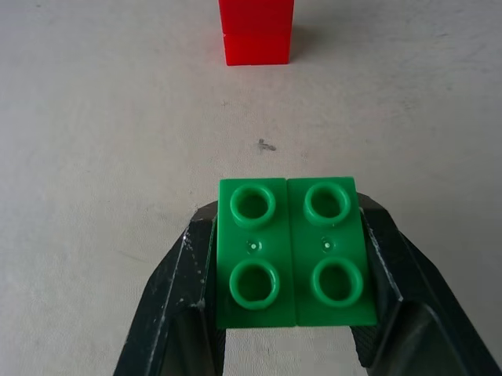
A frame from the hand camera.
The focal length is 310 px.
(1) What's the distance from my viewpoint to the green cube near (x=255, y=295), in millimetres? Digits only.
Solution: 66
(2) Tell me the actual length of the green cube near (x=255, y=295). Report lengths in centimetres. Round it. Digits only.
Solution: 3
